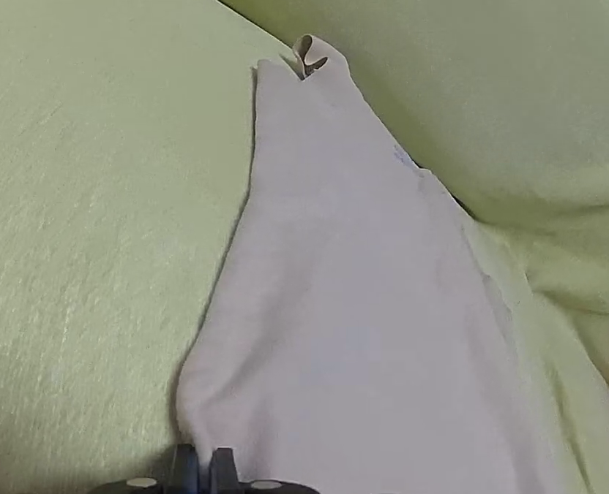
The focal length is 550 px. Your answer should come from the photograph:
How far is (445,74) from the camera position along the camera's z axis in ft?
1.898

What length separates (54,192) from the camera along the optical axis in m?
0.179

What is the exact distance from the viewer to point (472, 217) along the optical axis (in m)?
0.768

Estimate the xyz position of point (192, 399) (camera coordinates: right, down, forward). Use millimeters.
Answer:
(-35, 48, 164)

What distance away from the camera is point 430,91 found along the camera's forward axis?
0.594 m

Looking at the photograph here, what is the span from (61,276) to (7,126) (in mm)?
69

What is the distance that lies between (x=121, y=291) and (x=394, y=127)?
51.1cm

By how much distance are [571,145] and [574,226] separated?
163 millimetres

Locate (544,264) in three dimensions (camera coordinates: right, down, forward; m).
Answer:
(0.371, 0.016, 0.784)

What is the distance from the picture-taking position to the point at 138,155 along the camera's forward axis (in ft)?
0.746

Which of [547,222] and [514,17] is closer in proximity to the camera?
[514,17]

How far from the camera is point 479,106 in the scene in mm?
605

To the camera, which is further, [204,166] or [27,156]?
[204,166]

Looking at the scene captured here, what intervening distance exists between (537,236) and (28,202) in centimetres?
75.9

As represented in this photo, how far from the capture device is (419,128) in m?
0.630

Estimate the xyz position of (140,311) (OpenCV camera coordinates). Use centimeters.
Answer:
(-5.5, 2.1, 17.5)

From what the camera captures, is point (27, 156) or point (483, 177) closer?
point (27, 156)

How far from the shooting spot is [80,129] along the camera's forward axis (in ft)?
0.689

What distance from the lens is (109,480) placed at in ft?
0.432

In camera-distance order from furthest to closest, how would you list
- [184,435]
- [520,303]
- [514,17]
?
[520,303] > [514,17] > [184,435]

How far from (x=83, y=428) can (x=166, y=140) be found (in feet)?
0.503

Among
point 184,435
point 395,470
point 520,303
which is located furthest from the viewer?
point 520,303

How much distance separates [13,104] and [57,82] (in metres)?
0.033
